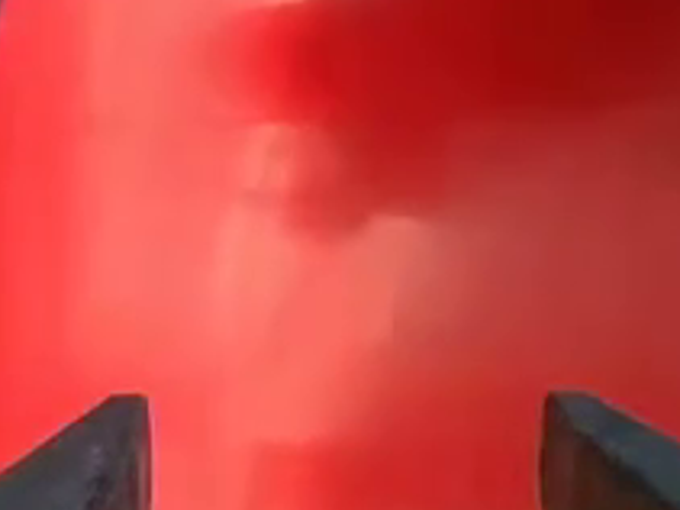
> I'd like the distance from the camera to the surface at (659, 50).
Around 38.9 cm.
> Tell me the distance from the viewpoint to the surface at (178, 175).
39.0 cm, roughly.
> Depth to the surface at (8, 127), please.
I'd estimate 39.4 cm.
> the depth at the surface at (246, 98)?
39.3 cm, roughly.
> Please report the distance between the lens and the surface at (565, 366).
Its depth is about 37.2 cm.
